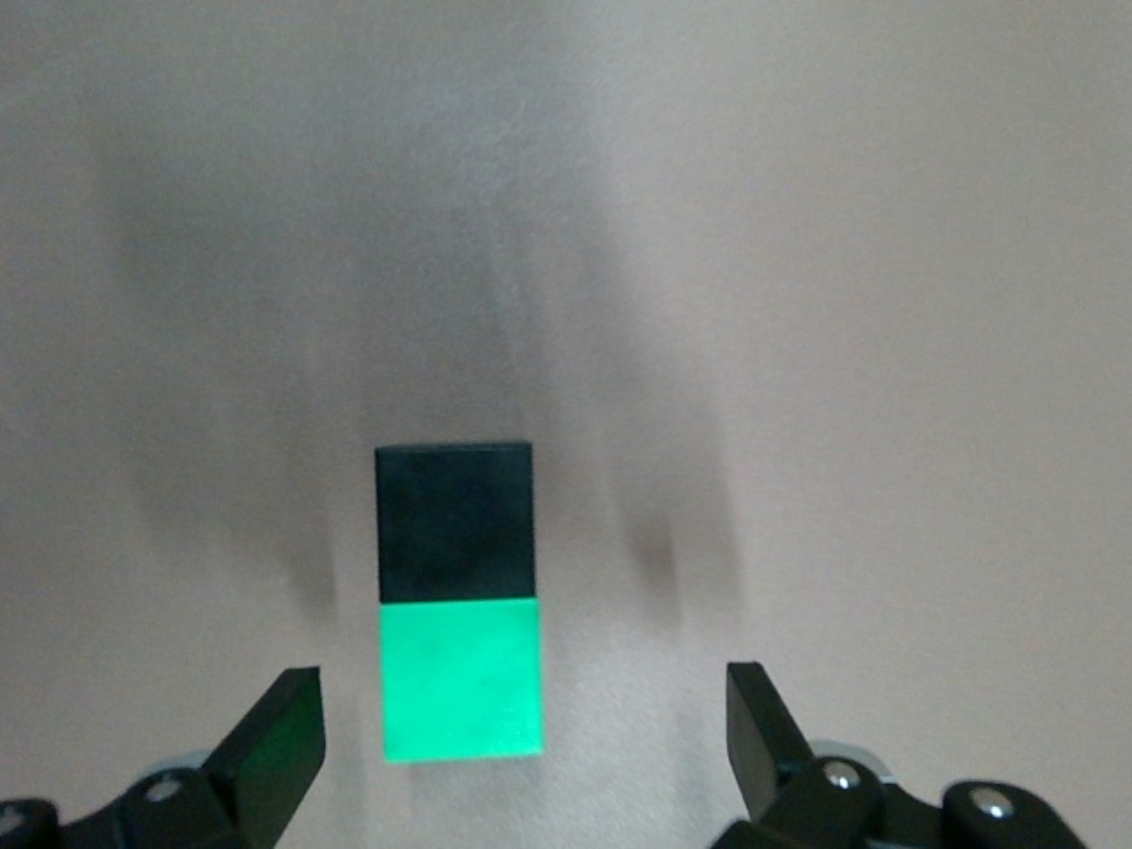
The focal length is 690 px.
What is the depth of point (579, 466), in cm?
18.7
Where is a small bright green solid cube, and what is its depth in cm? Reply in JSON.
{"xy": [462, 690], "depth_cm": 14.4}
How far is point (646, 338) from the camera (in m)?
0.190
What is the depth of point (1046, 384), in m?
0.200
